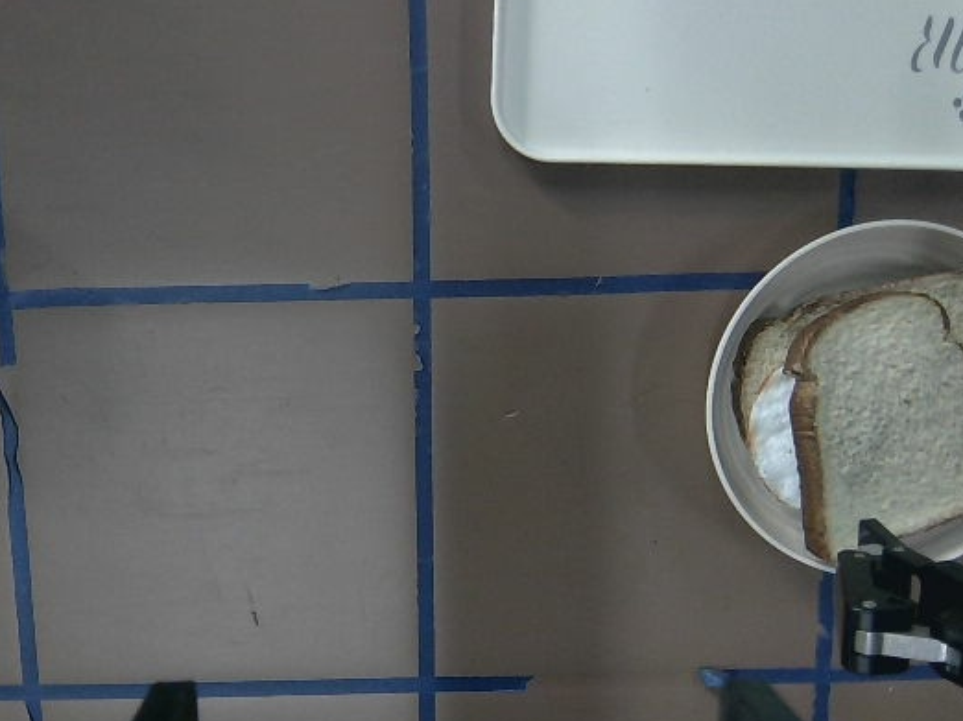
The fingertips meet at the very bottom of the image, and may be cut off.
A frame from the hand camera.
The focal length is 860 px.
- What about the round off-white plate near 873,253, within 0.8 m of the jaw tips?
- Yes.
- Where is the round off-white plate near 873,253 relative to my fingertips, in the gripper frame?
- 0.254 m to the right; 0.100 m up; 0.325 m forward.
